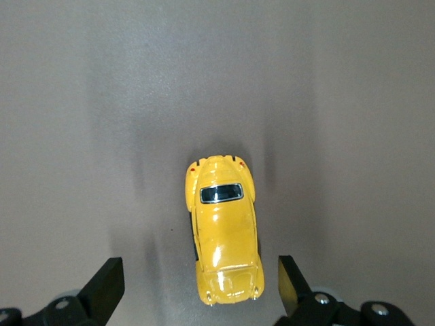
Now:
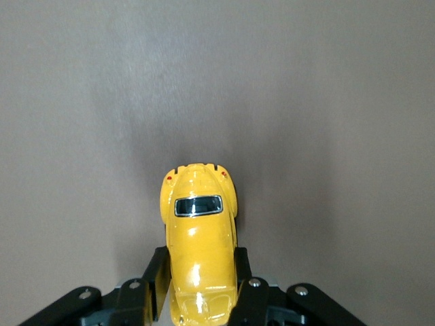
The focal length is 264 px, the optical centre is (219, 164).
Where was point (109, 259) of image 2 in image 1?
[134, 162]
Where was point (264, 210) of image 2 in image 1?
[279, 115]
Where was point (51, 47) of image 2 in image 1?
out of view
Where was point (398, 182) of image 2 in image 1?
[405, 90]
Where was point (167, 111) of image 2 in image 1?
[188, 17]
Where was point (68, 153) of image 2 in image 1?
[96, 57]
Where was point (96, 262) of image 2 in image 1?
[122, 164]
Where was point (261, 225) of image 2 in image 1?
[276, 129]
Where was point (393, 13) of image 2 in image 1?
out of view
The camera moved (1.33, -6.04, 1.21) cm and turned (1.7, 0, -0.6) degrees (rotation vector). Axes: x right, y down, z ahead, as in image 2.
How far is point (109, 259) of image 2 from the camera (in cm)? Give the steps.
Match in image 1: (134, 162)
Lens distortion: small
Corrected for the turn = (134, 162) rotated by (-1.7, 0, 0.6) degrees = (134, 169)
Disparity in y = 169 - 259 = -90 px
Pixels from centre = 169 - 164 = 5 px
Depth = (focal length * move down - pixels from centre * move ahead) / disparity = (264 * (-6.04) - 5 * 1.21) / (-90) = (-1594.56 - 6.05) / (-90) = -1600.61 / (-90) = 17.8 cm
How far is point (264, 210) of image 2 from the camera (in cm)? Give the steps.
Match in image 1: (279, 115)
Lens distortion: small
Corrected for the turn = (279, 115) rotated by (-1.7, 0, 0.6) degrees = (279, 124)
Disparity in y = 124 - 210 = -86 px
Pixels from centre = 124 - 164 = -40 px
Depth = (focal length * move down - pixels from centre * move ahead) / disparity = (264 * (-6.04) - (-40) * 1.21) / (-86) = (-1594.56 - (-48.4)) / (-86) = -1546.16 / (-86) = 18.0 cm
